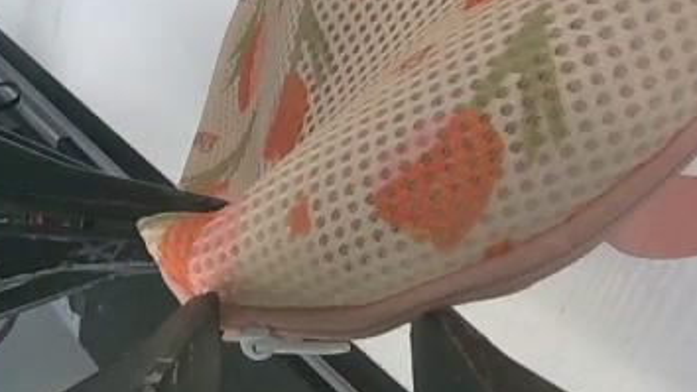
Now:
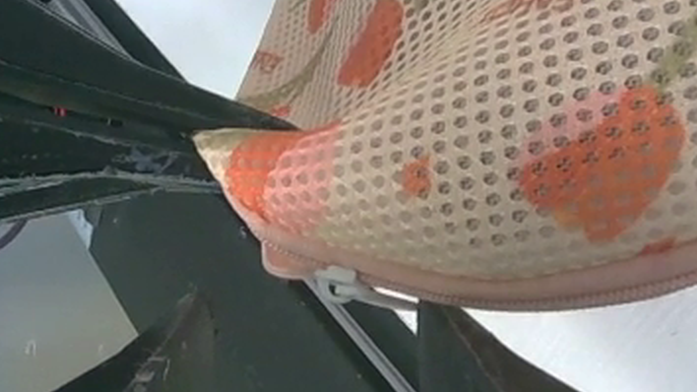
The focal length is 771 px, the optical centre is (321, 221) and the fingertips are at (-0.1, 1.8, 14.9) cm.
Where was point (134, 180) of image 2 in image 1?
[91, 270]
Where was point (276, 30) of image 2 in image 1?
[212, 111]
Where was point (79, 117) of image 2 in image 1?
[36, 221]
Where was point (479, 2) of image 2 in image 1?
[370, 75]
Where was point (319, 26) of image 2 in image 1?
[247, 105]
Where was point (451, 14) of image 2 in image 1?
[348, 87]
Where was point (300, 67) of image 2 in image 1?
[234, 144]
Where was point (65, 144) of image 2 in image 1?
[24, 248]
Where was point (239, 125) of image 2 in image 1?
[176, 208]
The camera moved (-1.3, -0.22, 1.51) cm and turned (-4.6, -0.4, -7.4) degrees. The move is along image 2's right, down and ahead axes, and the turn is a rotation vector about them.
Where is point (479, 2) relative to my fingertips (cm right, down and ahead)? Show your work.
Match in image 1: (370, 75)
Lens distortion: small
With the camera's turn undone = (370, 75) rotated by (4.6, 0.4, 7.4) degrees = (399, 18)
Disparity in x = 399 - 479 = -80 px
Pixels from centre = 399 - 321 = 78 px
Depth = (focal length * move right - pixels from centre * move ahead) / disparity = (771 * (-1.3) - 78 * 1.51) / (-80) = (-1002.3 - 117.78) / (-80) = -1120.08 / (-80) = 14.0 cm
Right of the camera = (x - centre x) * depth / focal length = (479 - 321) * 14.0 / 771 = 2.9 cm
Down from the camera = (y - centre y) * depth / focal length = (2 - 221) * 14.0 / 771 = -4.0 cm
Offset = (right, down, depth) - fingertips = (2.9, -4.0, 14.0) - (-0.1, 1.8, 14.9) = (3.0, -5.8, -0.9) cm
Between the fingers? no
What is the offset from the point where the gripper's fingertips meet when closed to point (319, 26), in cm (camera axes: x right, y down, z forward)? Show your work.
Match in image 1: (247, 105)
Lens distortion: small
With the camera's turn undone = (247, 105) rotated by (4.6, 0.4, 7.4) degrees = (271, 33)
Disparity in x = 271 - 319 = -48 px
Pixels from centre = 271 - 321 = -50 px
Depth = (focal length * move right - pixels from centre * move ahead) / disparity = (771 * (-1.3) - (-50) * 1.51) / (-48) = (-1002.3 - (-75.5)) / (-48) = -926.8 / (-48) = 19.3 cm
Right of the camera = (x - centre x) * depth / focal length = (319 - 321) * 19.3 / 771 = -0.1 cm
Down from the camera = (y - centre y) * depth / focal length = (26 - 221) * 19.3 / 771 = -4.9 cm
Offset = (right, down, depth) - fingertips = (-0.1, -4.9, 19.3) - (-0.1, 1.8, 14.9) = (0.0, -6.7, 4.4) cm
Between the fingers? no
